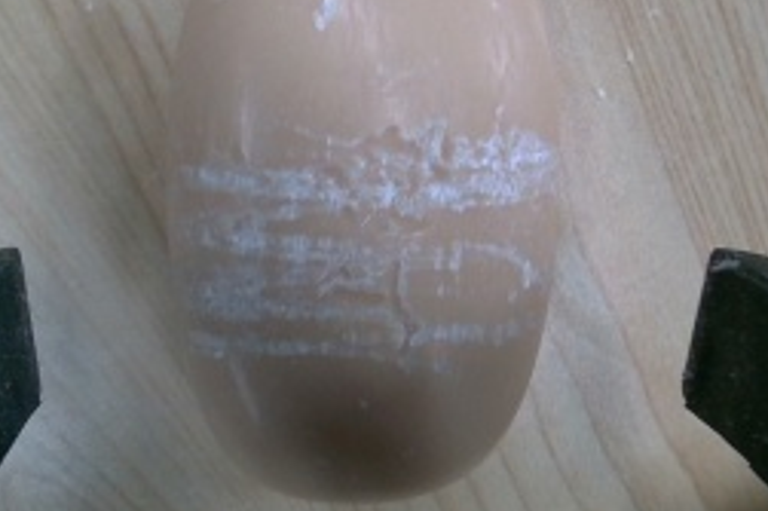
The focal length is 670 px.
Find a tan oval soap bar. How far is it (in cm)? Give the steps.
Location: (362, 182)
Endpoints: (169, 197), (555, 197)
Span in pixels = 555 - 169 = 386 px
Real span ≈ 4.6 cm
Distance = focal length * real span / span in pixels = 670 * 4.6 / 386 = 8.0 cm
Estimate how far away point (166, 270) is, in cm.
11.5
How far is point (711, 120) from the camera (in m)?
0.116
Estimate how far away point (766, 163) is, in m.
0.118
